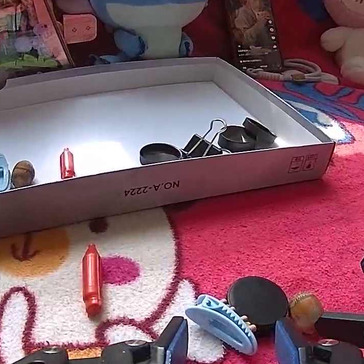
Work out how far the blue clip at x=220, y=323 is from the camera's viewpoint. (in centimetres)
17.6 centimetres.
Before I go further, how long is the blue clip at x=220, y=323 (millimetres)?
35 millimetres.
